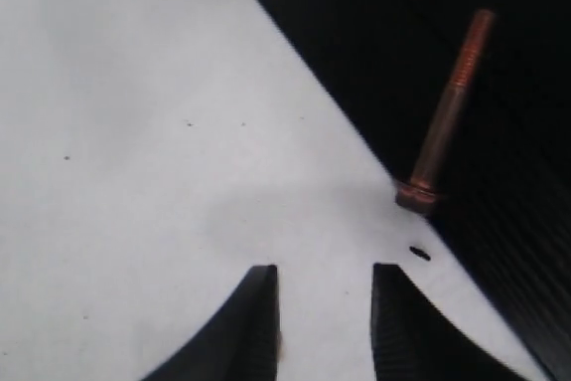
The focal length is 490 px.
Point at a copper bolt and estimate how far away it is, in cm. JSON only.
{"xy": [448, 118], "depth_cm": 19.2}
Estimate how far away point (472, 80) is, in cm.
19.2
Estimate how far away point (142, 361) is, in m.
0.244
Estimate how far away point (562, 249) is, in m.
0.175
